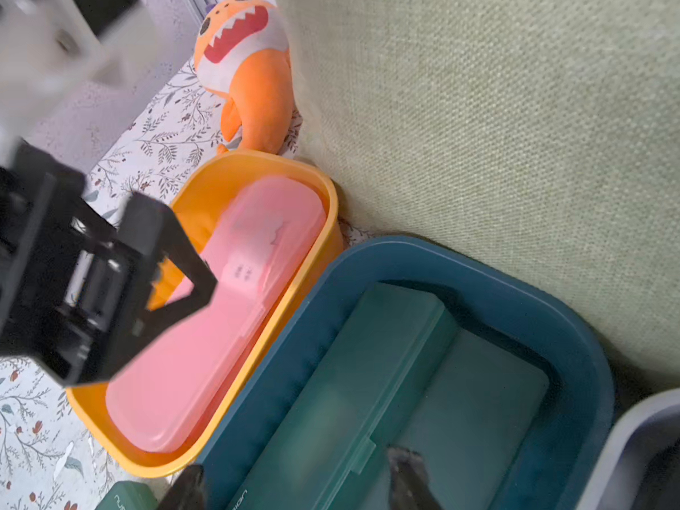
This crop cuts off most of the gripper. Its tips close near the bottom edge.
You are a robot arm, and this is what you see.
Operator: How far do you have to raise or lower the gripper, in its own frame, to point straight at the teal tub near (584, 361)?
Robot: Down by 0.034m
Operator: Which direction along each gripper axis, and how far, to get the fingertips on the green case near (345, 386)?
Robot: Right by 0.029m / down by 0.080m / forward by 0.122m
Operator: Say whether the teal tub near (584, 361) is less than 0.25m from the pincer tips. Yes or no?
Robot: Yes
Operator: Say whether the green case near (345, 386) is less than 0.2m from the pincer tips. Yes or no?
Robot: Yes
